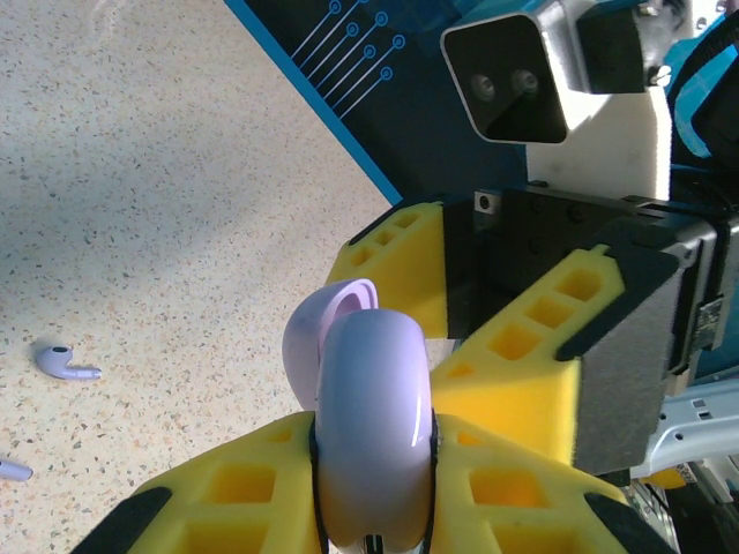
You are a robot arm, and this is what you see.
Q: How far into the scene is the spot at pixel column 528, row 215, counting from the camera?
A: It's about 16.2 centimeters away.
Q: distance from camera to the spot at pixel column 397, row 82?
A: Depth: 62.4 centimeters.
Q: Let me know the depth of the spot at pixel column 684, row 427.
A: Close to 35.7 centimeters.
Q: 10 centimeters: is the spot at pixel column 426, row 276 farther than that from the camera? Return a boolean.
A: True
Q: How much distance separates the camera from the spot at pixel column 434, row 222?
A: 16.8 centimeters.
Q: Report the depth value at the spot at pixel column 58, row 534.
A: Estimated at 21.0 centimeters.
